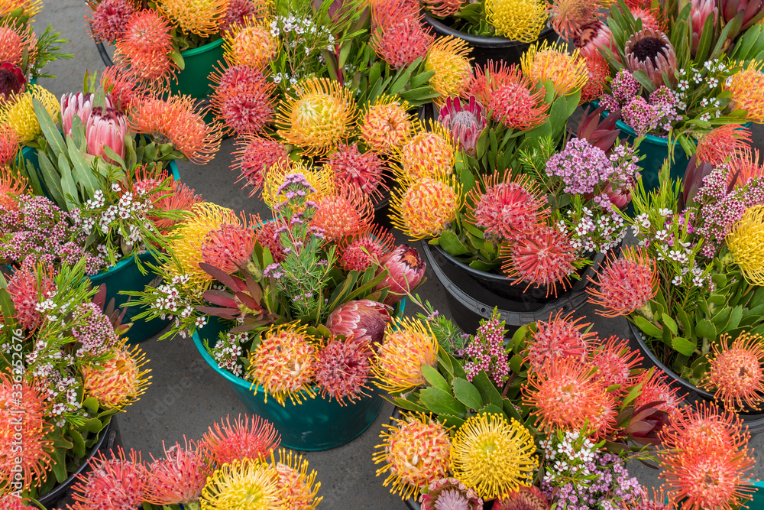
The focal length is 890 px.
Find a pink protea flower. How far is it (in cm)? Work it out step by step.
Location: (240, 440)
Edges: (199, 446), (280, 435)
Span in pixels = sqrt((280 - 199)**2 + (446 - 435)**2) = 82 px
True span ~ 9.3 cm
Depth = focal length * true span / span in pixels = 890 * 9.3 / 82 = 100.9 cm
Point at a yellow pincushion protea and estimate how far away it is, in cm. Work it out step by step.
Location: (493, 455)
Edges: (454, 436), (533, 475)
Span in pixels = sqrt((533 - 454)**2 + (475 - 436)**2) = 88 px
True span ~ 9.5 cm
Depth = focal length * true span / span in pixels = 890 * 9.5 / 88 = 96.1 cm
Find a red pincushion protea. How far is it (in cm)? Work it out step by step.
Location: (569, 398)
Edges: (528, 378), (615, 420)
Span in pixels = sqrt((615 - 528)**2 + (420 - 378)**2) = 97 px
True span ~ 10.6 cm
Depth = focal length * true span / span in pixels = 890 * 10.6 / 97 = 97.3 cm
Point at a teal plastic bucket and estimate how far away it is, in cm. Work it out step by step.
Location: (300, 417)
Edges: (193, 340), (360, 433)
Span in pixels = sqrt((360 - 193)**2 + (433 - 340)**2) = 191 px
True span ~ 26.7 cm
Depth = focal length * true span / span in pixels = 890 * 26.7 / 191 = 124.4 cm
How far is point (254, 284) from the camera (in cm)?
106.9
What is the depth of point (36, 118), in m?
1.341
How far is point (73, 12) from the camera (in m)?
2.066
